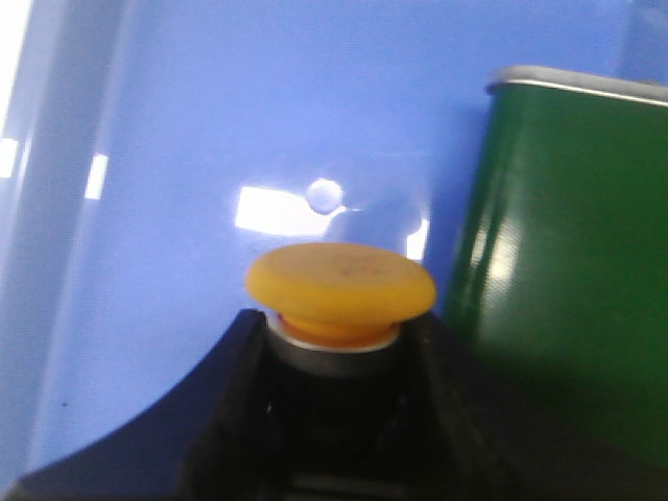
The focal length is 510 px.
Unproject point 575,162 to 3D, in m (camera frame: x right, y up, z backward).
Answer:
(0.069, 0.019, -0.149)

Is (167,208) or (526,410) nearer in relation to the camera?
(526,410)

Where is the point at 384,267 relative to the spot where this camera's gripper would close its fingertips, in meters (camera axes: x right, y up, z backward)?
(0.012, 0.024, -0.003)

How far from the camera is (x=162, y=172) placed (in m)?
0.225

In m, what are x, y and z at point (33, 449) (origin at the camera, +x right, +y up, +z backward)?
(-0.132, -0.097, -0.228)

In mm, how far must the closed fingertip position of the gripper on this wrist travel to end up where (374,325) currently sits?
22

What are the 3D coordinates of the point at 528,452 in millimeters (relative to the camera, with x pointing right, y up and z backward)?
(23, -27, -62)

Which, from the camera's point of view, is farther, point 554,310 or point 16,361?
point 16,361

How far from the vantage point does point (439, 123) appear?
0.215 metres

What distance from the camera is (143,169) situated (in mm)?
226

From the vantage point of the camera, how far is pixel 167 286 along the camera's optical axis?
0.740ft

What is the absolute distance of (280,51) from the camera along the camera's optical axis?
0.221 metres

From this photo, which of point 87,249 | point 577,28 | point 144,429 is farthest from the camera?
point 87,249

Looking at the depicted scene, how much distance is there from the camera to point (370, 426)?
2.64 inches

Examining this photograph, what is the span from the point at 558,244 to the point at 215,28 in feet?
0.543

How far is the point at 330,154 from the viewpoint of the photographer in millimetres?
219

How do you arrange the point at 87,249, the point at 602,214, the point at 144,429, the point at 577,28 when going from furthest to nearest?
the point at 87,249 > the point at 577,28 > the point at 602,214 > the point at 144,429

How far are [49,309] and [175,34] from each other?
5.19 inches

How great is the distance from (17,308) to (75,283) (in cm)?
2.5

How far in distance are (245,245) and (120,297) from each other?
0.061m

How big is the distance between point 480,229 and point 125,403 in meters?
0.173

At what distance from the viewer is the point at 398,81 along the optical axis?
217 millimetres

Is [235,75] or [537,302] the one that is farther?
[235,75]

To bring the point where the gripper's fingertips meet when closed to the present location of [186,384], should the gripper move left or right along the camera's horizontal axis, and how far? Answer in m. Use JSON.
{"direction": "left", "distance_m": 0.024}

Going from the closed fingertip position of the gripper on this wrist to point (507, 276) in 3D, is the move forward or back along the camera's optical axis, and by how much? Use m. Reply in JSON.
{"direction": "forward", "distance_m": 0.037}

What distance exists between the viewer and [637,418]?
0.481ft

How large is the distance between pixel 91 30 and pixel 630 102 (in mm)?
200
